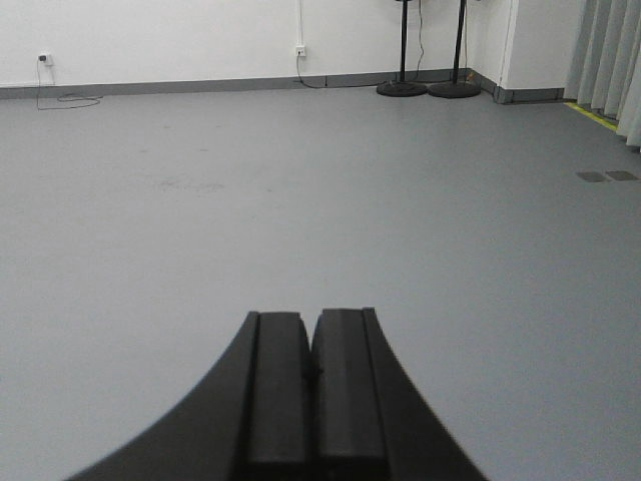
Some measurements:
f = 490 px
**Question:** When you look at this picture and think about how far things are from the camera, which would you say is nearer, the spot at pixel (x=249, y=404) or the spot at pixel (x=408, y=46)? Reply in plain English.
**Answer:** The spot at pixel (x=249, y=404) is nearer the lens.

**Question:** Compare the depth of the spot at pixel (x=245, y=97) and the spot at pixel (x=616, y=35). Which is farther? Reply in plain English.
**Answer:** That would be the spot at pixel (x=245, y=97).

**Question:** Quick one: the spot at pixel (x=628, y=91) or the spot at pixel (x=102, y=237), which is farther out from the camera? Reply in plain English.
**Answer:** The spot at pixel (x=628, y=91), it's more distant.

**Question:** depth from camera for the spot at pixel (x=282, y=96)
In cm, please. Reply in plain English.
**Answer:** The camera is 377 cm from the spot at pixel (x=282, y=96).

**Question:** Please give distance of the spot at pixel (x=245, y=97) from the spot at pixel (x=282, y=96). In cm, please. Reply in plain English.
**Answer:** That's roughly 28 cm.

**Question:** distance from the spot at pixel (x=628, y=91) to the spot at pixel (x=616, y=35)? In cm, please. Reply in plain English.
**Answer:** About 40 cm apart.

